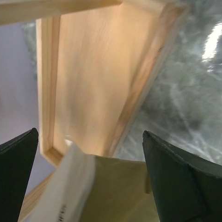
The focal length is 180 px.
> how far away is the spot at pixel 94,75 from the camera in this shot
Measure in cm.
37.3 centimeters
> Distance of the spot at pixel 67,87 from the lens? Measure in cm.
44.0 centimeters
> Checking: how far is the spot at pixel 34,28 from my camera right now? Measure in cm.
41.9 centimeters
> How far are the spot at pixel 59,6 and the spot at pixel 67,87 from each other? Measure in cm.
26.6 centimeters
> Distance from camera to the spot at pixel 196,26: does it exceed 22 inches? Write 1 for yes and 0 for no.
0
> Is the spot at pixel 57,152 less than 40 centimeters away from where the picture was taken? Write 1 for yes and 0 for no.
0
